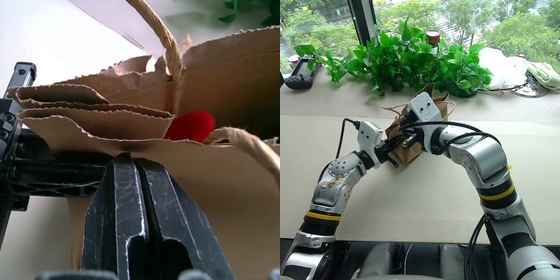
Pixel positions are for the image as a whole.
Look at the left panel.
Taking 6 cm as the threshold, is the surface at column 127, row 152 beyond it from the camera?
Yep.
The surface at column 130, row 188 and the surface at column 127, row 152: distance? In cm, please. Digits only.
2.6
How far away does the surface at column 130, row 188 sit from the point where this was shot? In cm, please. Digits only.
6.9
